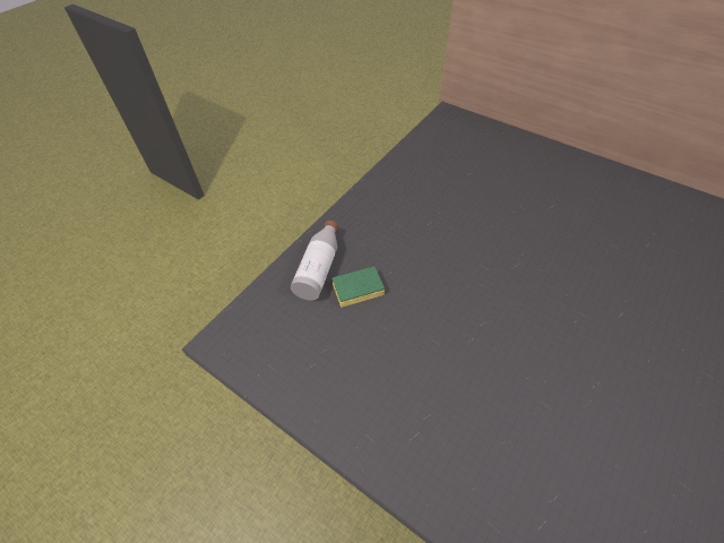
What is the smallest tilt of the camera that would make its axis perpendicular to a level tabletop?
37°
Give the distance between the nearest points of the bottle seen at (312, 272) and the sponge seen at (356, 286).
0.013 m
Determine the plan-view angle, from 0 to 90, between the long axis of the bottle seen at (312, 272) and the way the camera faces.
15°
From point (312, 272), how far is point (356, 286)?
0.093 m
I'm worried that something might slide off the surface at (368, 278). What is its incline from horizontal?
0°
